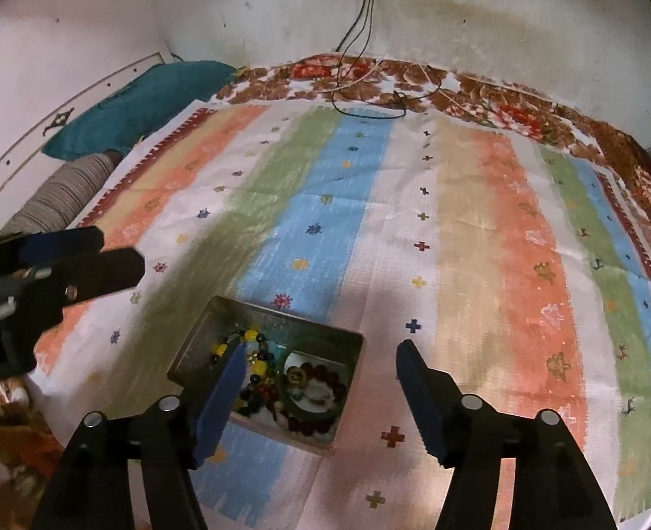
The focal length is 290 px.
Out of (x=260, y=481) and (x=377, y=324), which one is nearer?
(x=260, y=481)

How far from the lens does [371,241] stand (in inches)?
13.98

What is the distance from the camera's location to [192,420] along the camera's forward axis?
66 mm

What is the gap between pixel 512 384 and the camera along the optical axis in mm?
224

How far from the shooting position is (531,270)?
312mm

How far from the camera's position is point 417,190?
1.357ft

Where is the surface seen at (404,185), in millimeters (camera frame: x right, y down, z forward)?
(122, -123, 420)

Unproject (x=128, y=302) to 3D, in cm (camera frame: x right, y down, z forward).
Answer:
(-25.7, 4.5, 30.5)

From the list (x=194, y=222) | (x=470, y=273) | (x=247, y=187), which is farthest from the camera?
(x=247, y=187)

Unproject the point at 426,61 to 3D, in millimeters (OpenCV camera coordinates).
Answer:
(333, -680, 729)

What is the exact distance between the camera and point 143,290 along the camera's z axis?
31.8 centimetres

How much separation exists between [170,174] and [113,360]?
0.402 meters

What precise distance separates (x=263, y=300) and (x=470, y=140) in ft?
1.823

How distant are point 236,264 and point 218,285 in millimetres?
36

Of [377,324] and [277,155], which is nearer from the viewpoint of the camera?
[377,324]

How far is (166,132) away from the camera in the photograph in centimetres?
66.5

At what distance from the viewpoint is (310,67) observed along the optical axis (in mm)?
820

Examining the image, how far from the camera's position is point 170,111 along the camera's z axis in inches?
27.12

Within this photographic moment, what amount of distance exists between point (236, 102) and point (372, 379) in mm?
858

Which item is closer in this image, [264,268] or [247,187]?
[264,268]

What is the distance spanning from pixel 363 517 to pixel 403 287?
23.5 cm

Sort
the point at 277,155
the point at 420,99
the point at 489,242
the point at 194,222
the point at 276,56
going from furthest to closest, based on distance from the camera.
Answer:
the point at 276,56, the point at 420,99, the point at 277,155, the point at 194,222, the point at 489,242

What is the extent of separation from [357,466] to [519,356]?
20.3 centimetres
